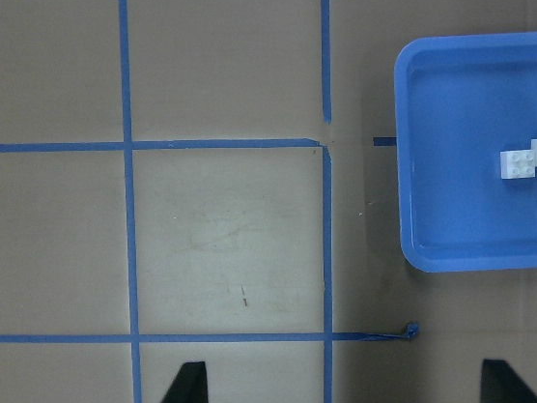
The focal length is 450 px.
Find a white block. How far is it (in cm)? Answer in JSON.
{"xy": [518, 161], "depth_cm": 51.7}
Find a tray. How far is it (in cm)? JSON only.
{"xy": [475, 96], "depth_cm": 53.2}
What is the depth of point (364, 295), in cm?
55.2
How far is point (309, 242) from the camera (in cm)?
54.8
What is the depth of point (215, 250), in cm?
55.0
